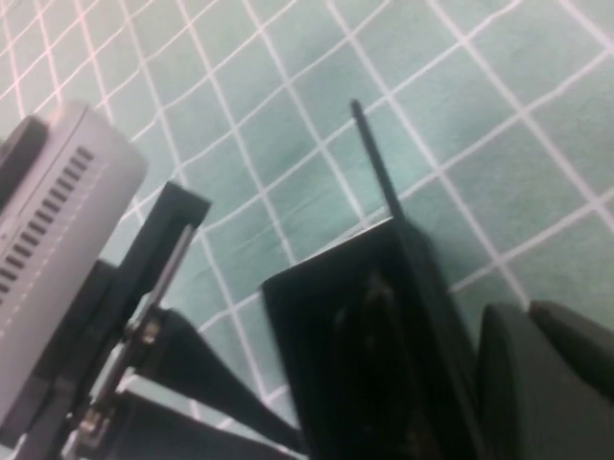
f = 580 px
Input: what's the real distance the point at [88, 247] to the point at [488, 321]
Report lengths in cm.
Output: about 9.8cm
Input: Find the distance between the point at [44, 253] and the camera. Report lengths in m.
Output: about 0.142m
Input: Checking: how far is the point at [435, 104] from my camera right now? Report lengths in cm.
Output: about 29.2cm
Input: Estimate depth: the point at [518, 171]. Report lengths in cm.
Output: about 25.7cm
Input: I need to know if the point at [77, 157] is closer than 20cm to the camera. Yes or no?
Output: yes
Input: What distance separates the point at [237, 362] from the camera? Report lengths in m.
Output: about 0.298m
